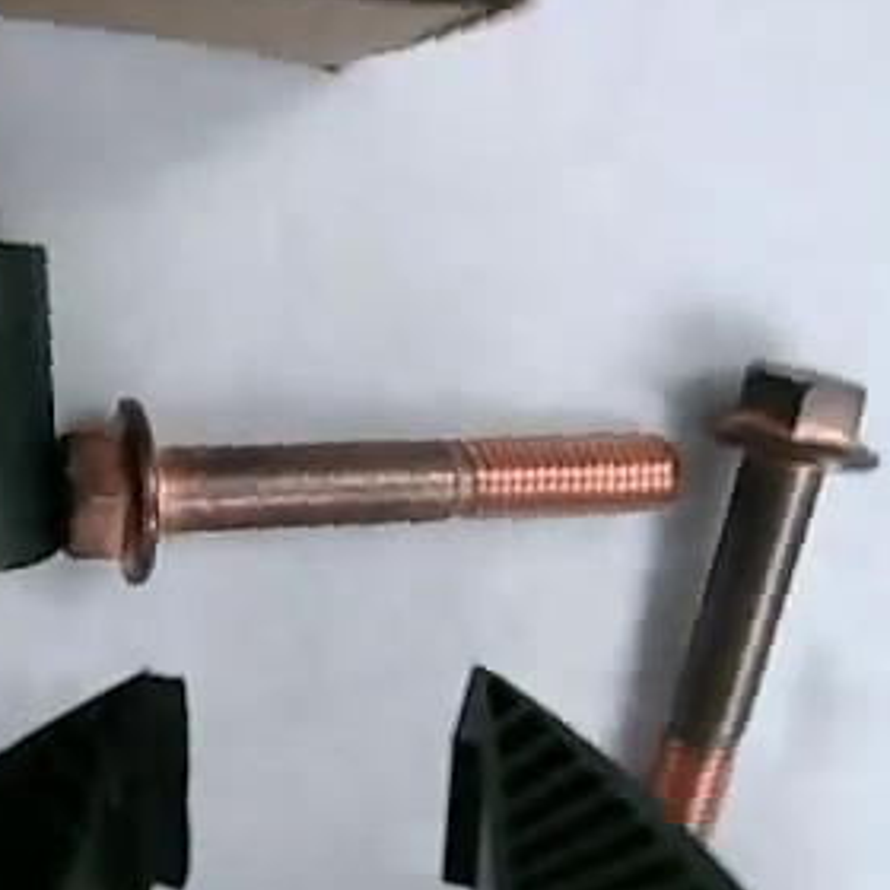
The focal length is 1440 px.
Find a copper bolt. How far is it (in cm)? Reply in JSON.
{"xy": [141, 494], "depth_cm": 15.7}
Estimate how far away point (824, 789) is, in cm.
20.0
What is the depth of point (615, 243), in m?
0.173
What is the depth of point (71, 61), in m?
0.158
